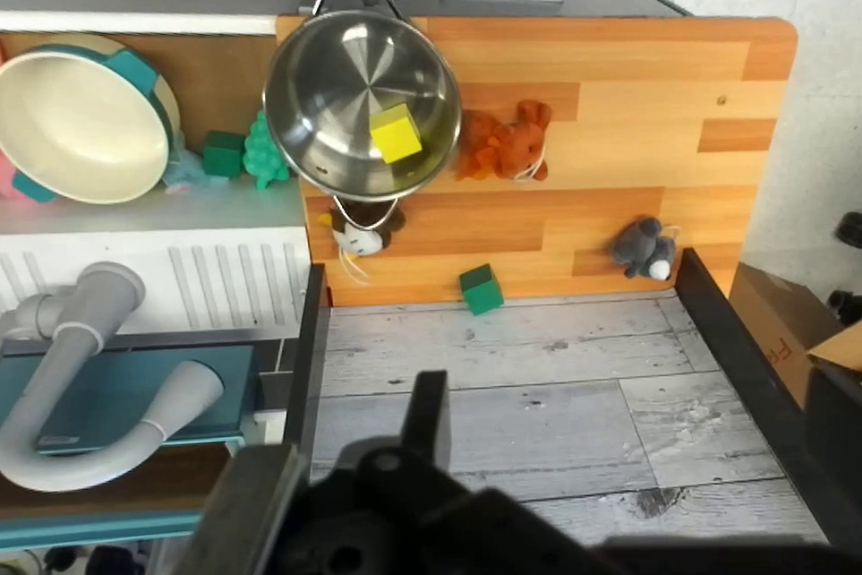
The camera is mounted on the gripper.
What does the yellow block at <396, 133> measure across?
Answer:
roughly 3.5 centimetres
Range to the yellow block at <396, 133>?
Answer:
roughly 49.3 centimetres
